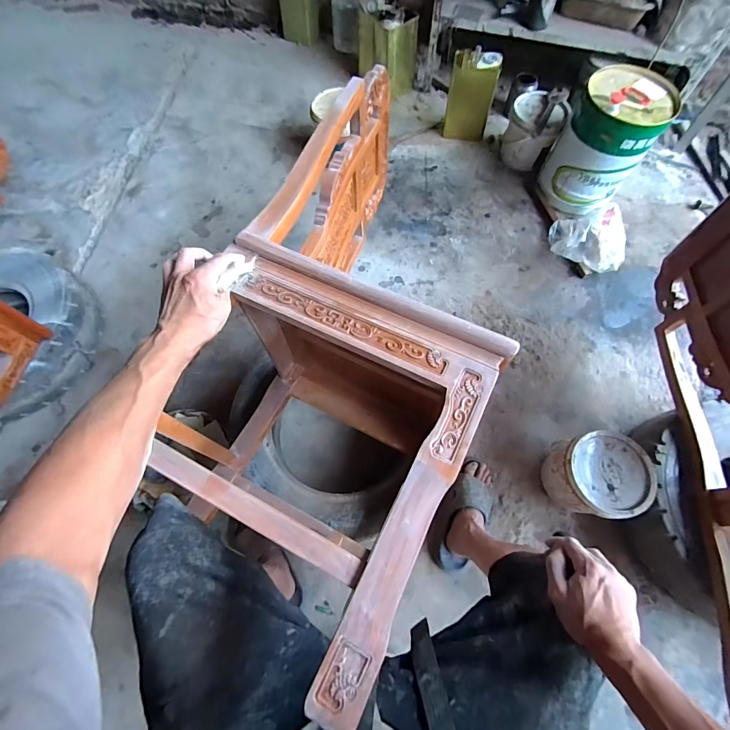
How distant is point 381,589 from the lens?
359 millimetres

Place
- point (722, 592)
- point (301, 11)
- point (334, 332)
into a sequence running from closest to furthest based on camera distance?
1. point (334, 332)
2. point (722, 592)
3. point (301, 11)

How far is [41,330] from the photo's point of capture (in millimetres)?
932

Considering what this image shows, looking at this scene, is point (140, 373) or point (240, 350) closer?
point (140, 373)

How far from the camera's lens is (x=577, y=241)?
1.134m

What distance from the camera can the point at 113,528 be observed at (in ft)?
1.011

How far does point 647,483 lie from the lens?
81.2cm

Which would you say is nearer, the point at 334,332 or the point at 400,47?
the point at 334,332

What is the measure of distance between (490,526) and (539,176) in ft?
3.945

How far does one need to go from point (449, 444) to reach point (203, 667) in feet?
1.293

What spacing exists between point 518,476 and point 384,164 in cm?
89.6

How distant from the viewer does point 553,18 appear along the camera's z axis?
1.259 meters

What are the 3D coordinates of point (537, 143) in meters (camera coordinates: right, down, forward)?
(0.592, -0.759, 1.261)

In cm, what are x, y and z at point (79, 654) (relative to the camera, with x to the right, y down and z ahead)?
(-17.4, 17.7, 22.5)

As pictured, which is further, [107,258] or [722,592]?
[107,258]

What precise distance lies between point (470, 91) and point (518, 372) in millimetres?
993

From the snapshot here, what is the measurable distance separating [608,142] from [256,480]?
4.341 feet

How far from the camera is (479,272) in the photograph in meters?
1.220

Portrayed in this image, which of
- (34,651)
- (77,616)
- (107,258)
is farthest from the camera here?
(107,258)

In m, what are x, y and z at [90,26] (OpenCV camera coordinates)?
(-1.284, -1.578, 1.718)

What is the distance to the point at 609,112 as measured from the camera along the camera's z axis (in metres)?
1.022

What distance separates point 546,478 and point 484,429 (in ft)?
0.622

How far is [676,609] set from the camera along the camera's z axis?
0.835 m
